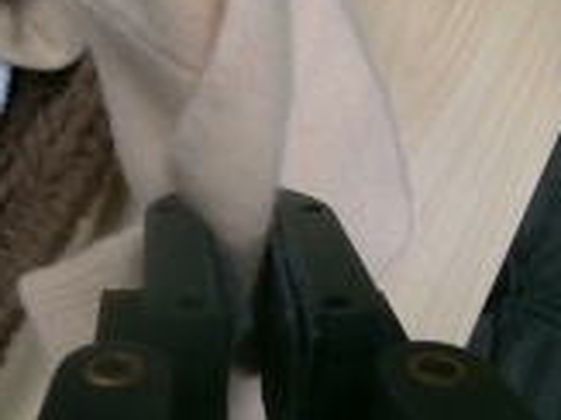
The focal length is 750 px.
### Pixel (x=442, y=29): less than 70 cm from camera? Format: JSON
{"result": true}

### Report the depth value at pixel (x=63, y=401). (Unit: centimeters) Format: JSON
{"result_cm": 6.4}

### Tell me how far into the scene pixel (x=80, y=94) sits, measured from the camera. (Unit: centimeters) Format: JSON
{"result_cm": 23.9}

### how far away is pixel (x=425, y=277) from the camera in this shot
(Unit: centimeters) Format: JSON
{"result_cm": 29.9}

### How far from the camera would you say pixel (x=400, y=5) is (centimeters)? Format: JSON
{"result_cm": 30.3}

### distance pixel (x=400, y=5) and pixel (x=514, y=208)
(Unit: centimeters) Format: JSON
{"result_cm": 9.4}

